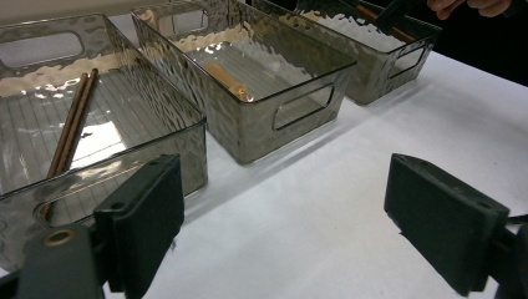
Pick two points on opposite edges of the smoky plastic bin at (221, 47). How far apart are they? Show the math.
Actual size: about 27.1 cm
Opposite edges: (136, 30), (323, 124)
Apparent size = sqrt((323 - 136)^2 + (124 - 30)^2) = 209 px
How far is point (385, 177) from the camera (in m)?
0.276
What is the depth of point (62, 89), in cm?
34.1
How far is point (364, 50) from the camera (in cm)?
32.7
